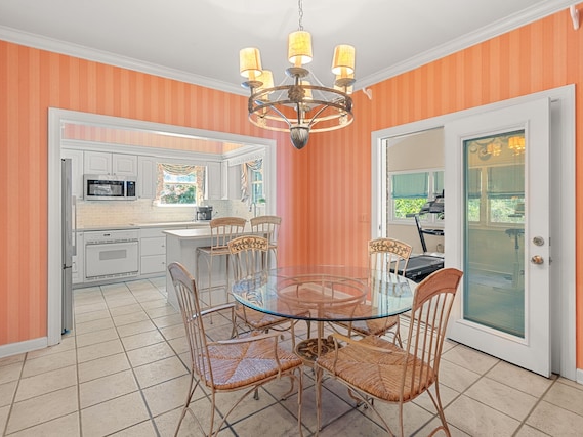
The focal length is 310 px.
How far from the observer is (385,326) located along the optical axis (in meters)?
2.22

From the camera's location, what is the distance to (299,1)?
2.31 meters

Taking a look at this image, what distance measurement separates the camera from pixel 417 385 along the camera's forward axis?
151 centimetres

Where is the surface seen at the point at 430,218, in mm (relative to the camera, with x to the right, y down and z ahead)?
(2662, 1, 5943)

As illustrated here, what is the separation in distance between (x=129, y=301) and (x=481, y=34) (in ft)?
16.4

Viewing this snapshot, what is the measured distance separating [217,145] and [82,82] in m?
3.57

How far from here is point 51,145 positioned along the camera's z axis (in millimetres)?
2986

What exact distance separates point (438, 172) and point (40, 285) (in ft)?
20.0

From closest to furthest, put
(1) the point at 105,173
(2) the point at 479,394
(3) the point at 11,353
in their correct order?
(2) the point at 479,394
(3) the point at 11,353
(1) the point at 105,173

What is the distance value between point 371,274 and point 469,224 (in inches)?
42.4

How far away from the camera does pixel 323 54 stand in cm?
312

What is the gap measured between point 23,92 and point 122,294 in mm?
2895

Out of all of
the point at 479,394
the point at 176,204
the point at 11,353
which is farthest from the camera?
the point at 176,204

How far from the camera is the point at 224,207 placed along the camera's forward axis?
7.14m

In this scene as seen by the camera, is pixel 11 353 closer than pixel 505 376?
No

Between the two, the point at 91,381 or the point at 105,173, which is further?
the point at 105,173

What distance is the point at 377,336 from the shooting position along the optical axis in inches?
86.1

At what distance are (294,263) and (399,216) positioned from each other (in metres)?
2.97

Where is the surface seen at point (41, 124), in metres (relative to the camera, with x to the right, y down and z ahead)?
(-2.30, -0.87, 2.94)

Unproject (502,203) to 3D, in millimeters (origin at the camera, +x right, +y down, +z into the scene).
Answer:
(1785, -129, 2621)

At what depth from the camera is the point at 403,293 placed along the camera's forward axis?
2099mm

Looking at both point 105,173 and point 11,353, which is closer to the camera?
point 11,353

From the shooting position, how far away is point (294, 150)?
4.64m
